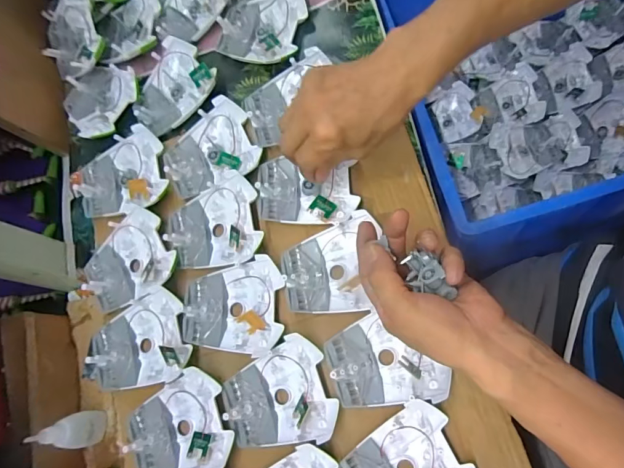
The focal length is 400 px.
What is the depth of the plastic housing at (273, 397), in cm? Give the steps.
Edge pixels: (223, 401), (339, 402)
Actual size ≈ 11.4 cm
Apparent size = √((339 − 223)² + (402 − 401)²) = 116 px
Distance = focal length × actual size / apparent size = 400 × 11.4 / 116 = 39.3 cm
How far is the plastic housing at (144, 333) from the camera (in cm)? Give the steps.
Edge pixels: (88, 348), (192, 348)
Actual size ≈ 11.0 cm
Apparent size = 192 − 88 = 104 px
Distance = focal length × actual size / apparent size = 400 × 11.0 / 104 = 42.3 cm
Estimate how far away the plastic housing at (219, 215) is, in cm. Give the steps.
Edge pixels: (172, 248), (256, 191)
Actual size ≈ 11.0 cm
Apparent size = √((256 − 172)² + (248 − 191)²) = 102 px
Distance = focal length × actual size / apparent size = 400 × 11.0 / 102 = 43.1 cm
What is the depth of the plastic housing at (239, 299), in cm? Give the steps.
Edge pixels: (257, 254), (257, 357)
Actual size ≈ 10.6 cm
Apparent size = 357 − 254 = 103 px
Distance = focal length × actual size / apparent size = 400 × 10.6 / 103 = 41.2 cm
